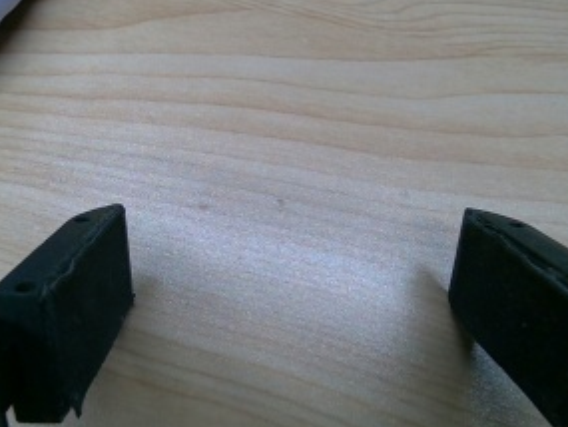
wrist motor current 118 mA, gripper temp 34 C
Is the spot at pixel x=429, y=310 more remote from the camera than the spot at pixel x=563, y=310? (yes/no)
Yes
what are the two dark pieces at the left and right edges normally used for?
Gripping and holding objects
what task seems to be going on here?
No clear task is visible; the open gripper is just facing a bare patch of surface.
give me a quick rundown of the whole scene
Two black gripper fingers sit open at the left and right edges over a light wood-grain surface. There's nothing between them apart from a few faint marks and some glare on the surface. A bit of something greyish shows in the top left corner.
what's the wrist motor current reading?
The wrist motor current is 118 mA.
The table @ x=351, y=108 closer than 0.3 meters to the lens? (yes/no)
Yes
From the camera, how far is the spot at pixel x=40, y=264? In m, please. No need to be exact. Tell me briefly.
The spot at pixel x=40, y=264 appears at a camera distance of 0.06 meters.
